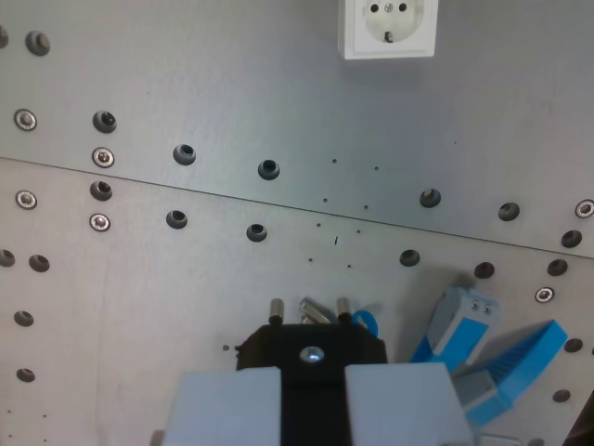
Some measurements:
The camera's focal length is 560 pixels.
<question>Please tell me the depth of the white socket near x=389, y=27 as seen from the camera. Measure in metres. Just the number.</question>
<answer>0.384</answer>
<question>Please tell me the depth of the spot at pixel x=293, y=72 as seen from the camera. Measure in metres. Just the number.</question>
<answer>0.432</answer>
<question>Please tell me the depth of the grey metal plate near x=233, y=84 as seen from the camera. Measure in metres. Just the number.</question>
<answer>0.437</answer>
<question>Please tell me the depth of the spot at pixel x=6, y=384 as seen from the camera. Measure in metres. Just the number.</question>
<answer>0.576</answer>
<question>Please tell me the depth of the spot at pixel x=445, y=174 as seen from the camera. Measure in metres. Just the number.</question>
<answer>0.471</answer>
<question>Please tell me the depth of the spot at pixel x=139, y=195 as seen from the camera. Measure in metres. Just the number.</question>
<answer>0.481</answer>
